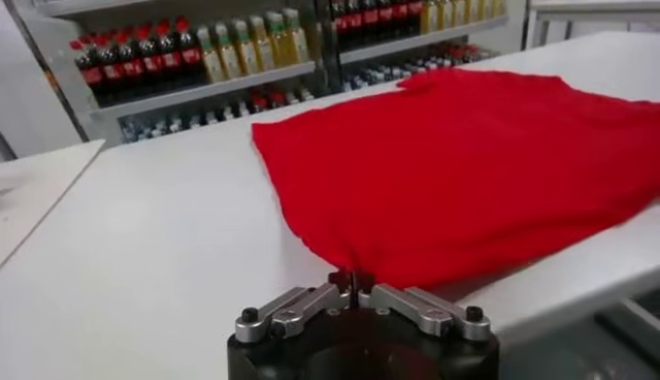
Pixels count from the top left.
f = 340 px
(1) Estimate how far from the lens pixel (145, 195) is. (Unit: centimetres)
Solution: Approximately 45.7 cm
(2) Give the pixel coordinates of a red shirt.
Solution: (464, 166)
